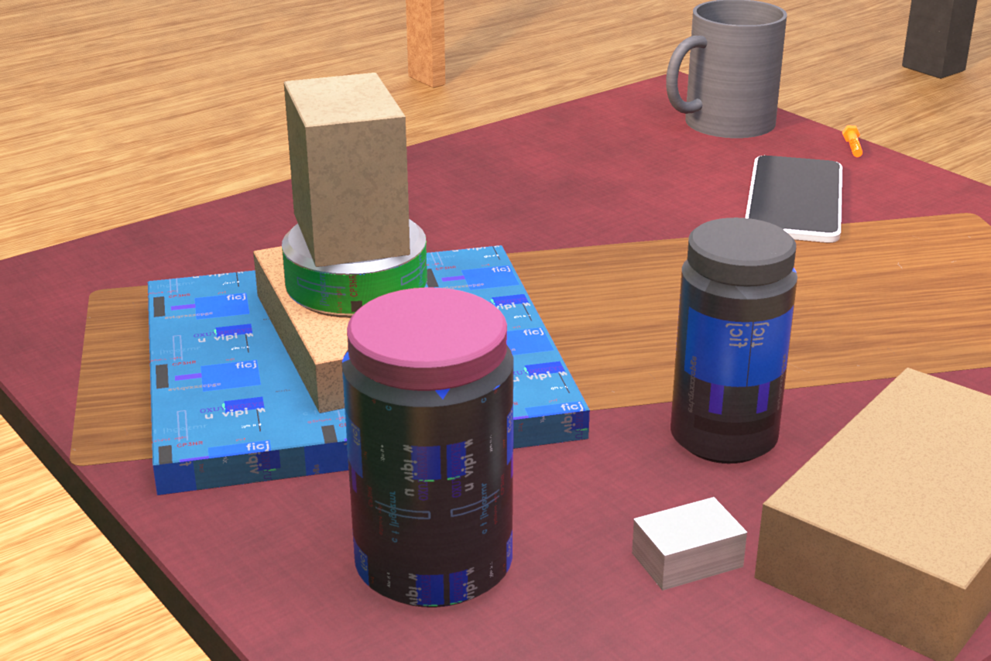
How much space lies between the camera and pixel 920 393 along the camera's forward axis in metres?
0.75

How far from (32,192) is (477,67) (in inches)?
44.16

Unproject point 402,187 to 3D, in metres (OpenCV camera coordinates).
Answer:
(-0.052, -0.080, 0.779)

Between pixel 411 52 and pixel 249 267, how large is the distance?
231.6 cm

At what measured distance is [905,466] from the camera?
69.2cm

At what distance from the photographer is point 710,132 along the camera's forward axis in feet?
3.95

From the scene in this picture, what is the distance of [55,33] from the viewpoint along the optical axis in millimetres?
3564

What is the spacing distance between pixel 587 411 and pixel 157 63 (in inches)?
110.35

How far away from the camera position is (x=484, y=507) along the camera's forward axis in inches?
25.43

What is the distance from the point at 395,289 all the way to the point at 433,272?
5.12 inches

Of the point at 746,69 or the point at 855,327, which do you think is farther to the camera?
the point at 746,69

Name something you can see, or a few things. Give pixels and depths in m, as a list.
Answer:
- box (348, 168): 0.764 m
- bolt (853, 139): 1.170 m

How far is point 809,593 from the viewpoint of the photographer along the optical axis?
26.36 inches

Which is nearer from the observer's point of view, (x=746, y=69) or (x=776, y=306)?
(x=776, y=306)

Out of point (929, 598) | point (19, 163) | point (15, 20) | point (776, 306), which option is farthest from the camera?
point (15, 20)

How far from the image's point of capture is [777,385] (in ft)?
2.48

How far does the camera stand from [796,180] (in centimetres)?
109.8

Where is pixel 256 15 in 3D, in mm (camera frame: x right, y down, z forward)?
(-633, -837, 3703)
